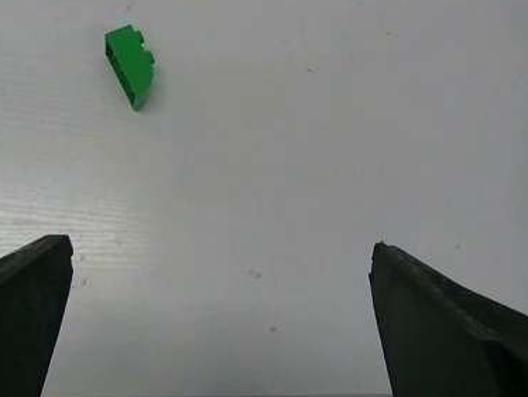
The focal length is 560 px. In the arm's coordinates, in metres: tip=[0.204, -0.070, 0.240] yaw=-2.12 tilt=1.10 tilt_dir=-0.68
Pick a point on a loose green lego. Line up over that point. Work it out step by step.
Loose green lego: at (129, 65)
Where the gripper would land: (148, 282)
Gap right in the picture ≈ -0.020 m
Gap up in the picture ≈ 0.139 m
Picture right, in the arm's axes = (cos(yaw), sin(yaw)) = (cos(-2.12), sin(-2.12)) = (-0.522, -0.853)
Picture up, in the arm's axes = (-sin(yaw), cos(yaw)) = (0.853, -0.522)
Move = gap right × picture right + gap up × picture up = -0.020 × (-0.522, -0.853) + 0.139 × (0.853, -0.522) = (0.129, -0.055) m
New position = tip + move = (0.204, -0.070) + (0.129, -0.055) = (0.333, -0.125) m
Distance to move = √(0.129² + (-0.055)²) = 0.140 m
Lined up before moving (within 0.02 m)? 0.140 ≥ 0.02, so no
